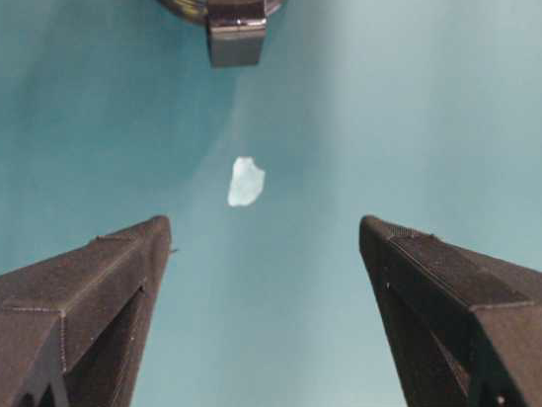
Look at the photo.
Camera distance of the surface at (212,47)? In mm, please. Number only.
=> 192
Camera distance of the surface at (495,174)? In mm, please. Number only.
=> 250
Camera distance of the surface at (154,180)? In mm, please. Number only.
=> 238
